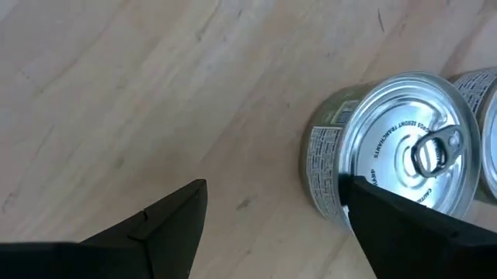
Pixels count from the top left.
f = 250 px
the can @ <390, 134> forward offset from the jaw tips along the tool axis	7 millimeters
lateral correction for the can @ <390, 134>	Right
